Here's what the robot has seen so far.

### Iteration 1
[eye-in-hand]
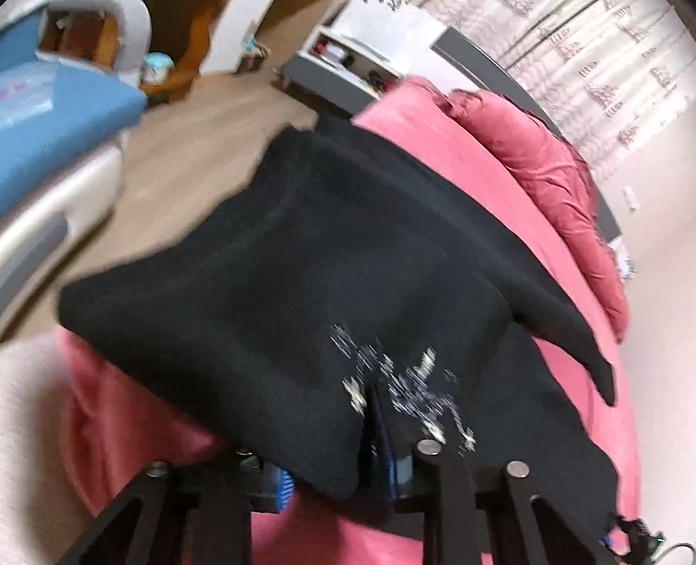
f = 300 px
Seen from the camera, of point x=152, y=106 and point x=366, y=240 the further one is point x=152, y=106.

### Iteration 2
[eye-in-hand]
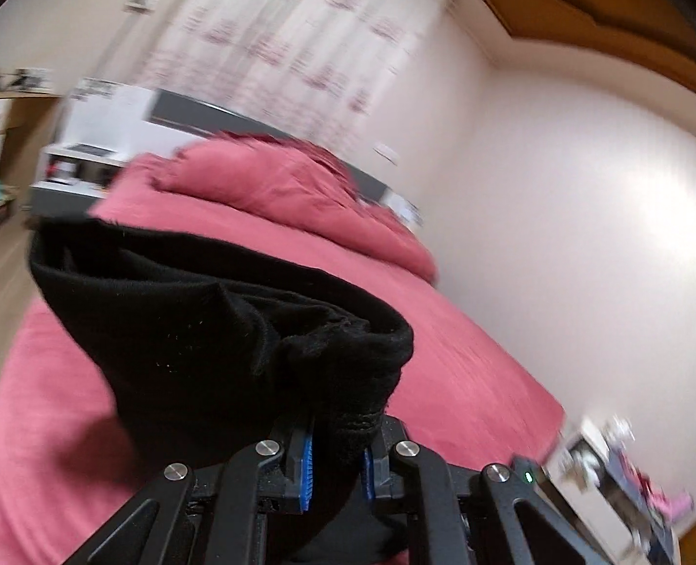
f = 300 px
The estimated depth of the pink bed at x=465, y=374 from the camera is 82 cm.
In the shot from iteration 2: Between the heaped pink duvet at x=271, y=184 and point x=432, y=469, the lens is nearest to point x=432, y=469.
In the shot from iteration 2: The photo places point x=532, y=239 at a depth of 206 cm.
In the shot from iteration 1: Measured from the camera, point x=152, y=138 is 80 cm away.
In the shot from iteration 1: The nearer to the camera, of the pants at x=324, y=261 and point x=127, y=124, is the pants at x=324, y=261.
